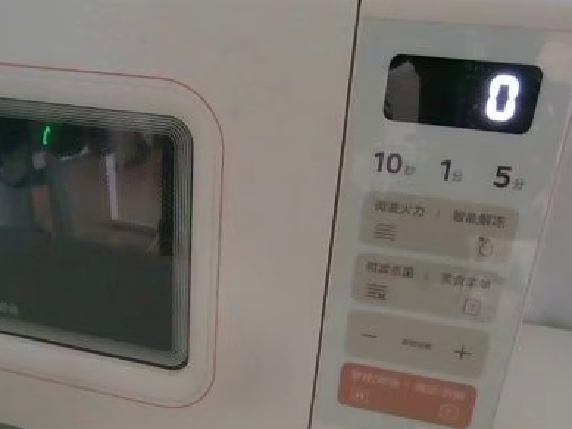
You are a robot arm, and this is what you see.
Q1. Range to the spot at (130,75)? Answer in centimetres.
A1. ~24.1 centimetres

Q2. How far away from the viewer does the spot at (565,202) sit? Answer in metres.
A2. ~0.499 metres

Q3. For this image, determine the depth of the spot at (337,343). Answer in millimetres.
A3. ~253 millimetres

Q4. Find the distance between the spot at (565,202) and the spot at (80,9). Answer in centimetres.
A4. ~41.9 centimetres

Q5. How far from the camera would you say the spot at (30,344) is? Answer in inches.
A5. ~11.7 inches

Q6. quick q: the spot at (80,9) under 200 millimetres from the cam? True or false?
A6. False

